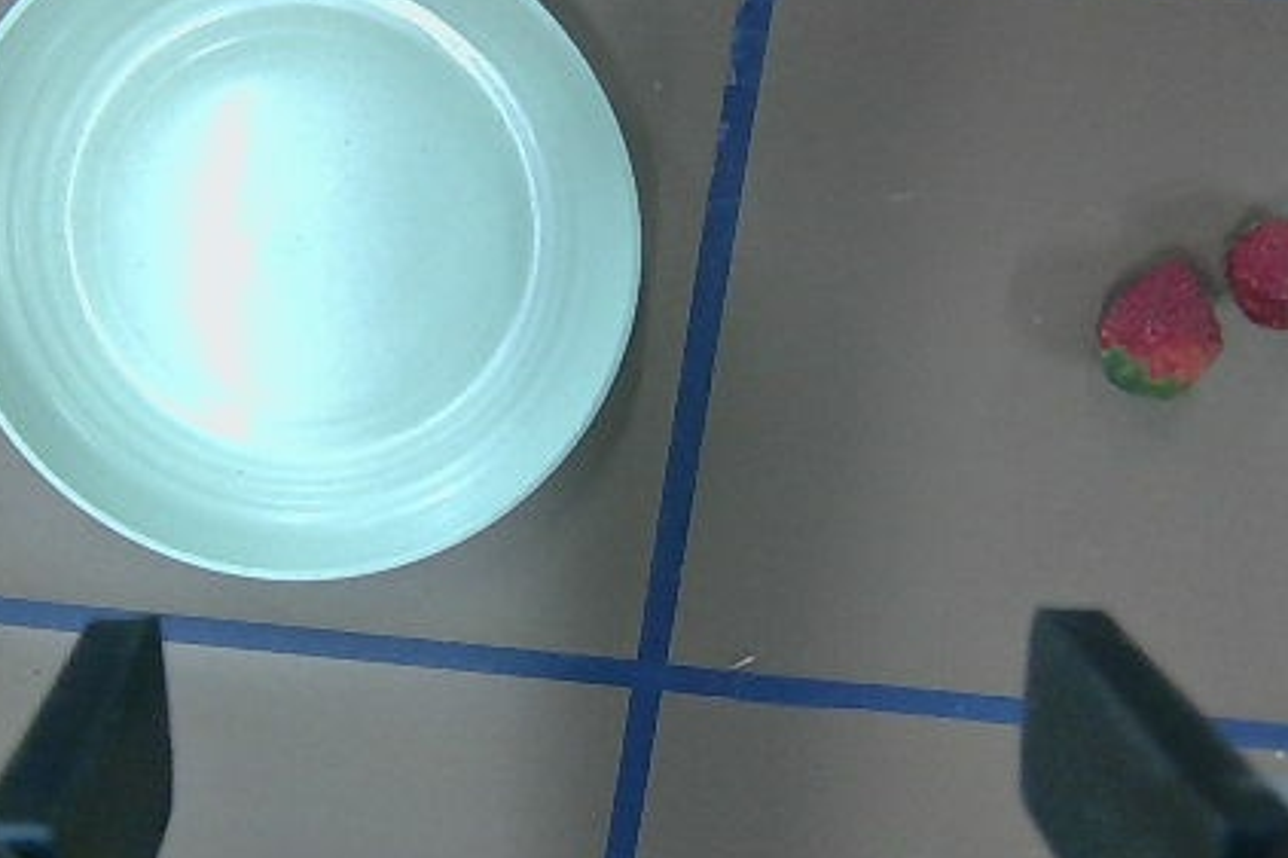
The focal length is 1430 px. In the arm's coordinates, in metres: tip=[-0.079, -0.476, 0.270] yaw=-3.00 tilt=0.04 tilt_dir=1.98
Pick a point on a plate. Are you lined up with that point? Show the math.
Plate: at (288, 184)
Spot straight below the gripper: (542, 216)
Offset right in the picture ~ -0.072 m
Offset up in the picture ~ 0.010 m
Picture right, in the arm's axes = (cos(yaw), sin(yaw)) = (cos(-3.00), sin(-3.00)) = (-0.990, -0.141)
Picture up, in the arm's axes = (-sin(yaw), cos(yaw)) = (0.141, -0.990)
Move = offset right * picture right + offset up * picture up = -0.072 * (-0.990, -0.141) + 0.010 * (0.141, -0.990) = (0.073, 0.000) m
New position = tip + move = (-0.079, -0.476) + (0.073, 0.000) = (-0.006, -0.476) m
Length of the move = sqrt(0.073**2 + 0.000**2) = 0.073 m
Lined up (within 0.02 m)? 0.073 >= 0.02, so no
